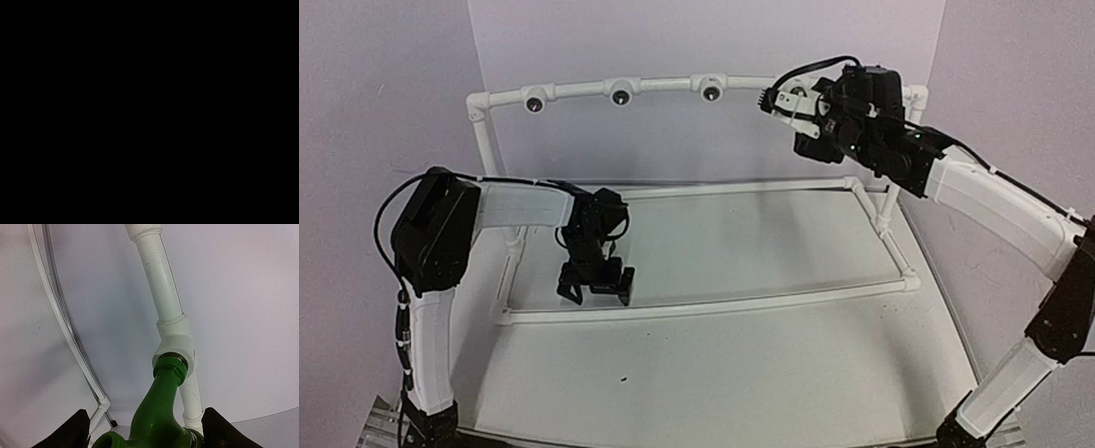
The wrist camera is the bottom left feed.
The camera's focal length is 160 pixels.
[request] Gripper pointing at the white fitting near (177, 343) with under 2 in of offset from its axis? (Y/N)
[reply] Y
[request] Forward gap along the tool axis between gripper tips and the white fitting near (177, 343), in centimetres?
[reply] Still 6.6 cm.
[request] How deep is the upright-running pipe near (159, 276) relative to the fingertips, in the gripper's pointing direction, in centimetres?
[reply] Close to 8.9 cm.
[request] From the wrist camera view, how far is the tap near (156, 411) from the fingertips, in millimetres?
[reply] Close to 9 mm.
